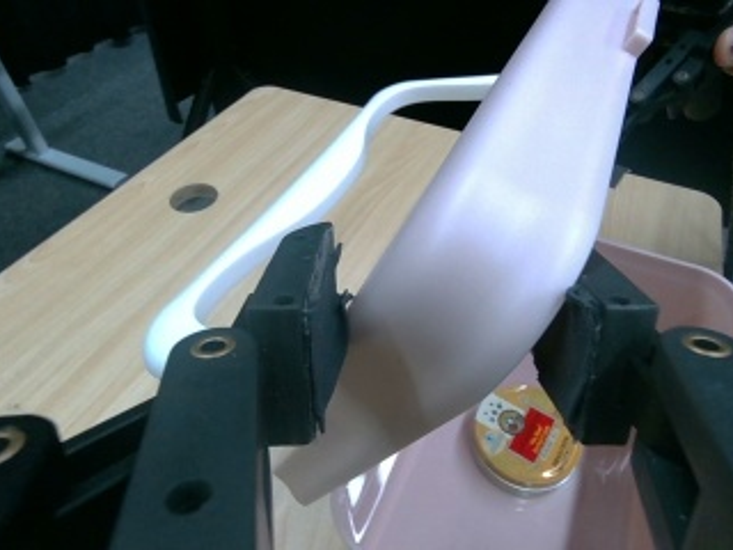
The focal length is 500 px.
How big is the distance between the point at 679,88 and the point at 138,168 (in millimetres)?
1620

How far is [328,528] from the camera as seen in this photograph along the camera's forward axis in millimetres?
308

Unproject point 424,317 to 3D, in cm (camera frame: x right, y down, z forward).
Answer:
(1.0, 0.7, 8.7)

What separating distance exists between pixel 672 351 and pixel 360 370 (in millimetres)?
55

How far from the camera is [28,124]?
1535mm

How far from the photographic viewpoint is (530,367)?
0.380 metres

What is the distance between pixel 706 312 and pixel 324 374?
0.942 ft

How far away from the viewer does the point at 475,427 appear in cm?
32.4

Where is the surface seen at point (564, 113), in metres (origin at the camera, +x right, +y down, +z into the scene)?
(0.040, -0.032, 0.097)

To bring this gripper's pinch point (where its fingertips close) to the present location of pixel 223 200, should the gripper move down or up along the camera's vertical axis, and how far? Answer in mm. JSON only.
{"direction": "up", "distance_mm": 73}

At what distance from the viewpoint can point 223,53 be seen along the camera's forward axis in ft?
4.461

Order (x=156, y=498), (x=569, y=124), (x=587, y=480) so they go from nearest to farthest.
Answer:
(x=156, y=498)
(x=569, y=124)
(x=587, y=480)

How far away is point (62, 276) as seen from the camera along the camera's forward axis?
0.455m

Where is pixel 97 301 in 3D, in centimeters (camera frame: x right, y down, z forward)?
(-22.9, 2.3, 43.6)

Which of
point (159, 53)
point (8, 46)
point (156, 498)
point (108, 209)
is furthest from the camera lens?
point (8, 46)

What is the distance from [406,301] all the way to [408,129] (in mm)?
563

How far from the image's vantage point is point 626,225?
48.8 centimetres

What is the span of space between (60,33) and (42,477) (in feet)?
7.720

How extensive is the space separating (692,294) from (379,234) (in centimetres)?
27.7

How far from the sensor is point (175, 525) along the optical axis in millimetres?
47

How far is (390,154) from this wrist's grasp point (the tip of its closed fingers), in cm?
49.4

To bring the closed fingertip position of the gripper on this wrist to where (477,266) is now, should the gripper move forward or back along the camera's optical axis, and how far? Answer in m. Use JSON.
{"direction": "back", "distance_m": 0.023}

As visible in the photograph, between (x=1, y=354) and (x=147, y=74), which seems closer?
(x=1, y=354)

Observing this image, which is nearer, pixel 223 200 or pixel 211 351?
pixel 211 351

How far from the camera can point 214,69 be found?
139.4 centimetres

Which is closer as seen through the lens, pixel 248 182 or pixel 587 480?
pixel 587 480

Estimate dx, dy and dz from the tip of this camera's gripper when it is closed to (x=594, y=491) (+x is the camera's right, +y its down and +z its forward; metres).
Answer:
(0.137, 0.145, 0.205)
